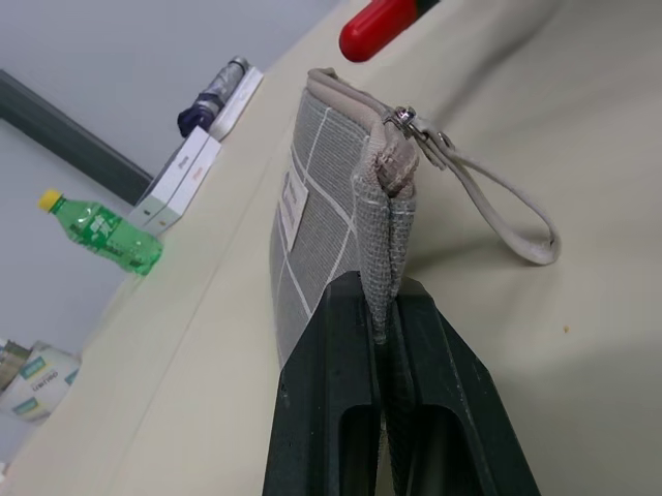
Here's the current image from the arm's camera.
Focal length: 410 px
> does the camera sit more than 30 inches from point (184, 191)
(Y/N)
N.
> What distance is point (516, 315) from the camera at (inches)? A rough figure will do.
5 inches.
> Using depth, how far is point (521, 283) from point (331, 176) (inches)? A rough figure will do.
3 inches.
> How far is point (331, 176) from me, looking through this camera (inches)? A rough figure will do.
5 inches.
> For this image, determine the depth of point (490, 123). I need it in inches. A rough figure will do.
7 inches.
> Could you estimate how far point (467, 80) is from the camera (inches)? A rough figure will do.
9 inches.
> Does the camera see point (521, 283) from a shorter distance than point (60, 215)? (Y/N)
Y.
